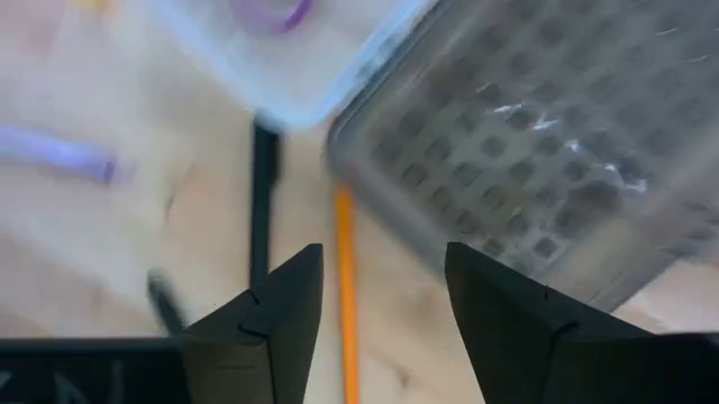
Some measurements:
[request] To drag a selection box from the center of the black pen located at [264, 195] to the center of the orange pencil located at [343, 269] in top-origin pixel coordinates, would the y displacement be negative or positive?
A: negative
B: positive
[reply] B
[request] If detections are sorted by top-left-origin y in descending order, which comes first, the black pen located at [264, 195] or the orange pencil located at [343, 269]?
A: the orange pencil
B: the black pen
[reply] A
